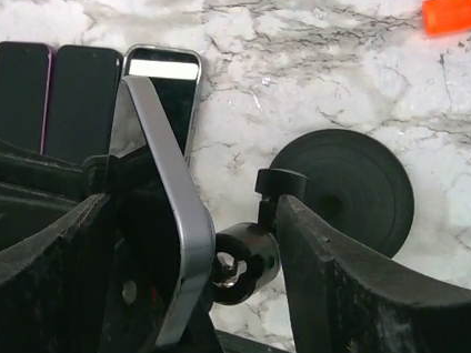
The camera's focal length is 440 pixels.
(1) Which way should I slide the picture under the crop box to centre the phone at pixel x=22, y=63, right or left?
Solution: right
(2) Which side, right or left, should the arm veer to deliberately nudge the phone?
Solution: left
